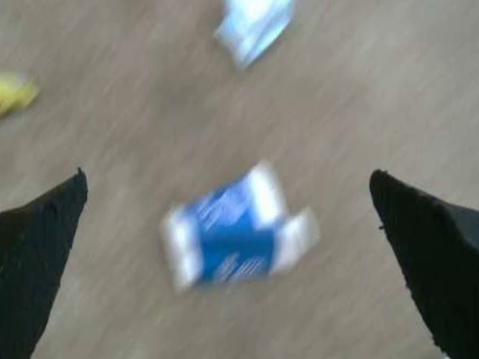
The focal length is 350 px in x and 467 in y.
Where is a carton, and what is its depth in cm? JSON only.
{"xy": [237, 233], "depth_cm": 31.9}
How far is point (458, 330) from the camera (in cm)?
8.4
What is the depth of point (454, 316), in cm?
8.6
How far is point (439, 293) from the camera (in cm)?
9.0
